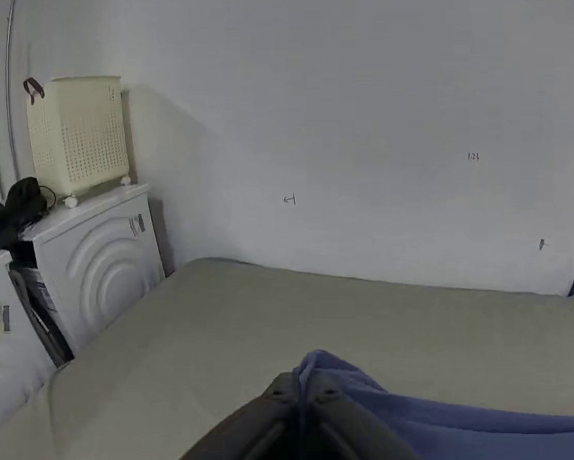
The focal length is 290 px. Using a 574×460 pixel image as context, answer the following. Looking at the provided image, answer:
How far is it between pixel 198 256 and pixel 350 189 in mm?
758

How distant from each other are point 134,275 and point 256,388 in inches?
29.77

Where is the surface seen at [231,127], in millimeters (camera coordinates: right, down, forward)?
(-214, -392, 1066)

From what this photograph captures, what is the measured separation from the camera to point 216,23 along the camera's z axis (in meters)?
0.936

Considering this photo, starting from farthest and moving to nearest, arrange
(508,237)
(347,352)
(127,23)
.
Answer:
1. (127,23)
2. (508,237)
3. (347,352)

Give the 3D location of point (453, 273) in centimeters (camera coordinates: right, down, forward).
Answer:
(61.9, 15.6, 96.4)

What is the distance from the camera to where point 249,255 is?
1.233m

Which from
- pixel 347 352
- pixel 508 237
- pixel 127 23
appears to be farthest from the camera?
pixel 127 23

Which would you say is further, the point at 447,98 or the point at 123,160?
the point at 123,160

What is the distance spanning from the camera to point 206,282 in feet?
3.471

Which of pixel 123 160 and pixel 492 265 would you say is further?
pixel 123 160

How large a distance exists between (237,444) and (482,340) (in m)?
0.851

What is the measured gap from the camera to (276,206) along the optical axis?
1116 millimetres

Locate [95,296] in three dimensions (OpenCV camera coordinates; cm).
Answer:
(-67.8, 22.0, 88.0)

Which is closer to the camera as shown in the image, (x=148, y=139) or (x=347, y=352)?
(x=347, y=352)

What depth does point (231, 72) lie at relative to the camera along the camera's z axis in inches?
39.02

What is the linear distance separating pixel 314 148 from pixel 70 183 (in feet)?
3.009

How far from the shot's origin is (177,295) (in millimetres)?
976

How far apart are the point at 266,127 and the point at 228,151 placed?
0.605 ft

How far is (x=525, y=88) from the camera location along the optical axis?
674 millimetres

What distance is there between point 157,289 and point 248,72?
86.0cm

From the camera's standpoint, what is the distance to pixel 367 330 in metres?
0.760

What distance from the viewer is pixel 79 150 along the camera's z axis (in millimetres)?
937
